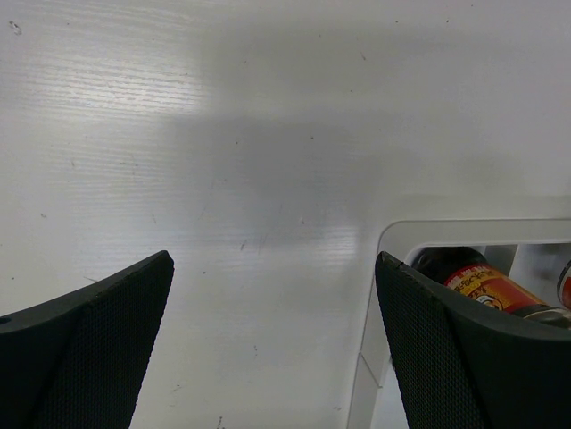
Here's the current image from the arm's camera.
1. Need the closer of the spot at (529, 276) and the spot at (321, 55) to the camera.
spot at (321, 55)
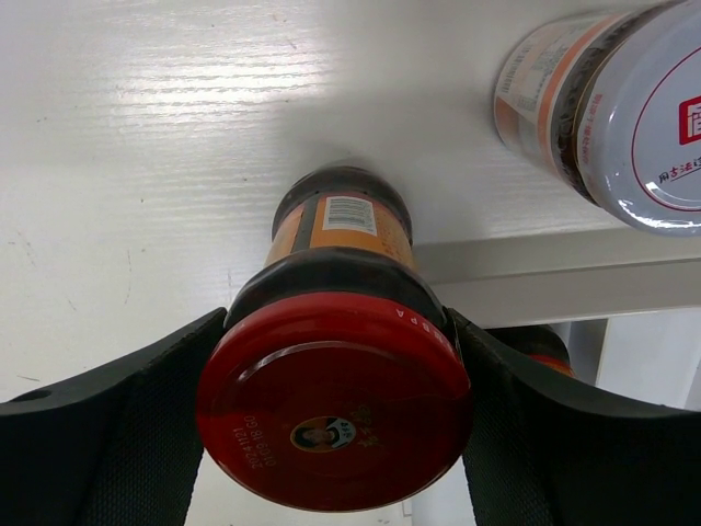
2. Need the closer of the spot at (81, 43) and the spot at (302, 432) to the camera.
spot at (302, 432)
